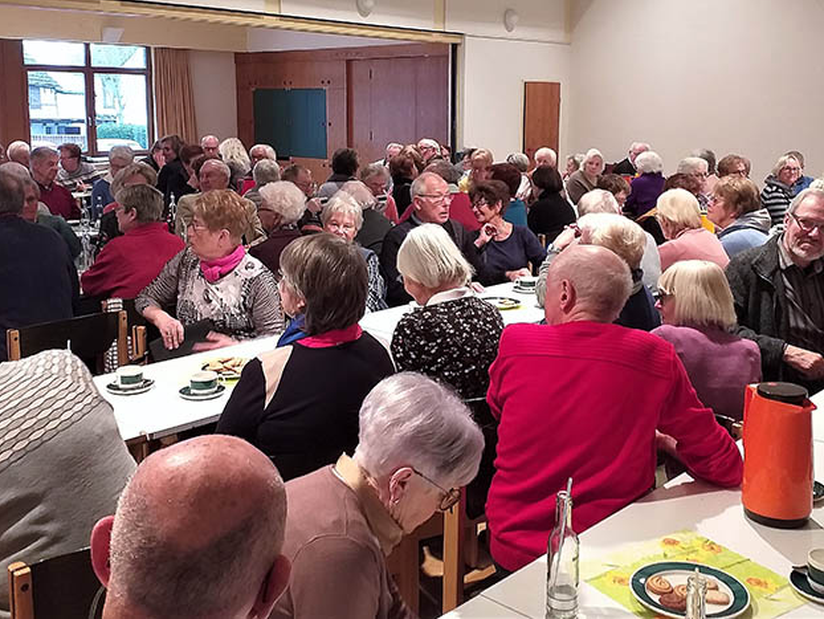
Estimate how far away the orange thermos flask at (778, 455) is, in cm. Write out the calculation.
Opposite edges: (779, 382), (777, 527)
True span ≈ 34.9 cm
Apparent span = √((779 - 777)² + (527 - 382)²) = 145 px
Focal length ≈ 910 px
Depth = focal length × true span / apparent span = 910 × 34.9 / 145 = 219.0 cm
